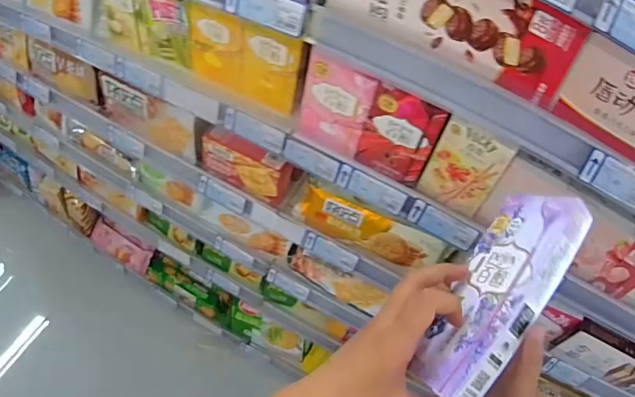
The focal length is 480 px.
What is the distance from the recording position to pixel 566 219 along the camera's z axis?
30.6 centimetres

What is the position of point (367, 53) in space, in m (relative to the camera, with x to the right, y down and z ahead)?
(0.057, -0.154, 0.502)

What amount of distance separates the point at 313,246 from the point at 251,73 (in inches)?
12.69

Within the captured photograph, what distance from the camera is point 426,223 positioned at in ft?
2.077

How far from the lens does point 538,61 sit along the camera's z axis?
0.408 metres

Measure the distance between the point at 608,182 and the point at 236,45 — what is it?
49.7 centimetres

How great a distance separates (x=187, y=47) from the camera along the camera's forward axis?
2.197ft

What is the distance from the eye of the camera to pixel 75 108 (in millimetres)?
909

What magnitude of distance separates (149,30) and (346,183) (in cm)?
38.7

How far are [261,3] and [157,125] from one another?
40.3 cm

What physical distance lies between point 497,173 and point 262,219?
43.4cm

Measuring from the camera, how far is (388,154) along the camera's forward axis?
23.39 inches

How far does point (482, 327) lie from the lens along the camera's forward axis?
0.306 metres

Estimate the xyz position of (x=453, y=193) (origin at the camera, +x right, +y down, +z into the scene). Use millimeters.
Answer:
(174, -5, 596)

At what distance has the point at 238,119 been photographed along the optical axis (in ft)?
2.201

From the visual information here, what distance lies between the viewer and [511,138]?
1.610 ft

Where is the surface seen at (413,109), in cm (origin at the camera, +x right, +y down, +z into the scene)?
(10.8, -9.6, 52.1)
